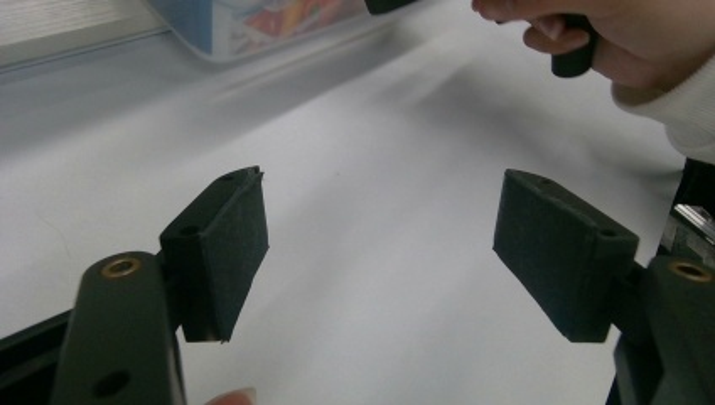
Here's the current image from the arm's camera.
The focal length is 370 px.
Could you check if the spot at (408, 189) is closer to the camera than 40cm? yes
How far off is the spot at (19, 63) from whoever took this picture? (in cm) 16.7cm
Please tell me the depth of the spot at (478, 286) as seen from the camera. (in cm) 19.4cm
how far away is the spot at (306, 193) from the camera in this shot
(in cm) 18.8cm
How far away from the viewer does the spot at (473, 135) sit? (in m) 0.260m
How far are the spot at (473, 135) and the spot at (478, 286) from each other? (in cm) 11.4cm
